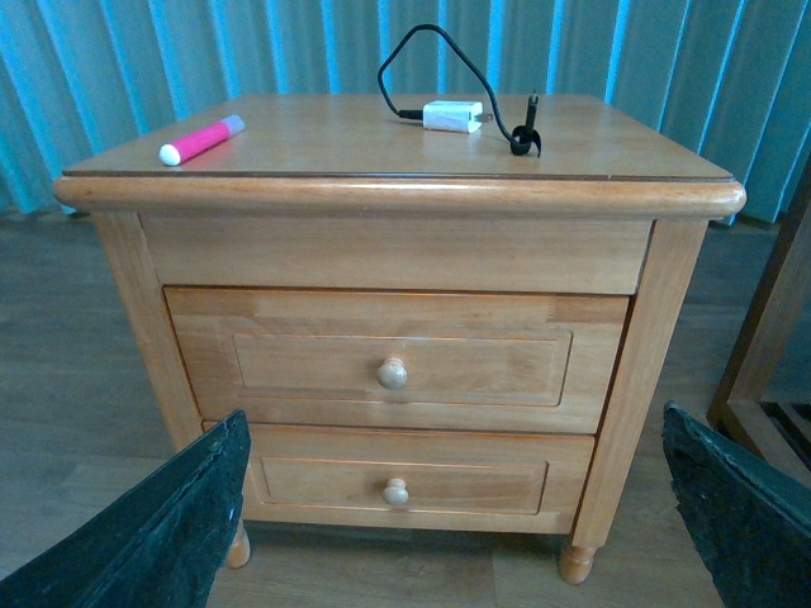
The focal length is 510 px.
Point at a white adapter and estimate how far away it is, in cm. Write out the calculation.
Pixel: (460, 117)
Endpoints: (423, 115), (487, 118)
Size in pixels = sqrt((487 - 423)^2 + (118 - 115)^2) = 64 px
Real size: about 5.8 cm
Depth = focal length * real size / size in pixels = 510 * 5.8 / 64 = 46.2 cm
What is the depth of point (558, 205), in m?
0.33
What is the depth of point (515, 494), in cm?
50.7
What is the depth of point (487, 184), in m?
0.34
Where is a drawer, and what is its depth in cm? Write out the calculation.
Pixel: (294, 357)
Endpoints: (183, 356), (612, 365)
Size in pixels = sqrt((612 - 183)^2 + (365 - 356)^2) = 429 px
Real size: about 36.6 cm
Depth = focal length * real size / size in pixels = 510 * 36.6 / 429 = 43.5 cm
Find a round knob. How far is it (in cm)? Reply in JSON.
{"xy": [393, 374], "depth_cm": 41.3}
